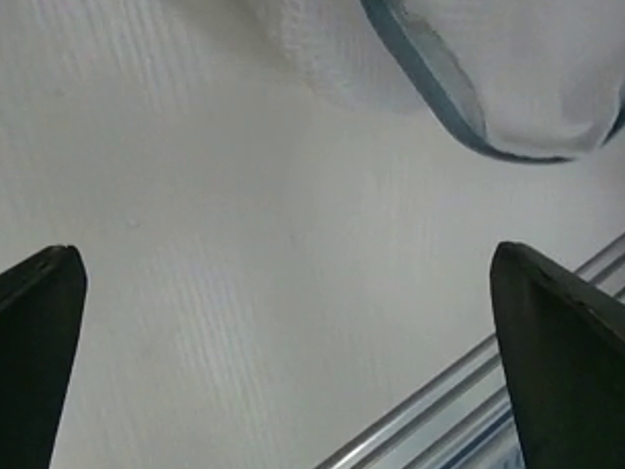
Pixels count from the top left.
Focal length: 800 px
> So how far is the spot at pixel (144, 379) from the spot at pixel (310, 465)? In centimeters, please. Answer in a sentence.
The actual distance between the spot at pixel (144, 379) and the spot at pixel (310, 465) is close to 12.1 cm.
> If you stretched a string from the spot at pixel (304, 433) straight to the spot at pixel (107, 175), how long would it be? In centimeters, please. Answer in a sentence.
distance from the spot at pixel (304, 433) to the spot at pixel (107, 175) is roughly 16.9 cm
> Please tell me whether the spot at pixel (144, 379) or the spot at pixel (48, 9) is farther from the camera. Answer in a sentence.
Between the spot at pixel (144, 379) and the spot at pixel (48, 9), the greater distance from the camera belongs to the spot at pixel (144, 379).
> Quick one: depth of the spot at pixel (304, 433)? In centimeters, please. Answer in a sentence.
Judging by eye, the spot at pixel (304, 433) is 35.2 cm from the camera.
